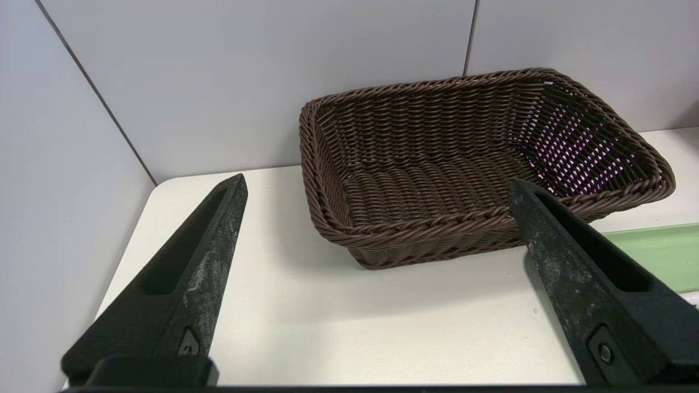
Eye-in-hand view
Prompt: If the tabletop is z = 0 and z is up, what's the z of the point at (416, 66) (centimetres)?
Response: Around 12.2 cm

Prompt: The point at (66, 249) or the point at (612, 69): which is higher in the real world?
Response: The point at (612, 69)

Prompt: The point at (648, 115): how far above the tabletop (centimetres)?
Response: Around 2.4 cm

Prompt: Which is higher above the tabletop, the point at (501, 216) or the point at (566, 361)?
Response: The point at (501, 216)

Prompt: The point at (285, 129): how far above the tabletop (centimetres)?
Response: Around 5.9 cm

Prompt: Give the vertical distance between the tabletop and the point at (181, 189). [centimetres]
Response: Around 0.0 cm

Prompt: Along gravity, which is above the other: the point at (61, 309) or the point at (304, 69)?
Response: The point at (304, 69)

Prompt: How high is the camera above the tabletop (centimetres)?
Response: Around 30.2 cm

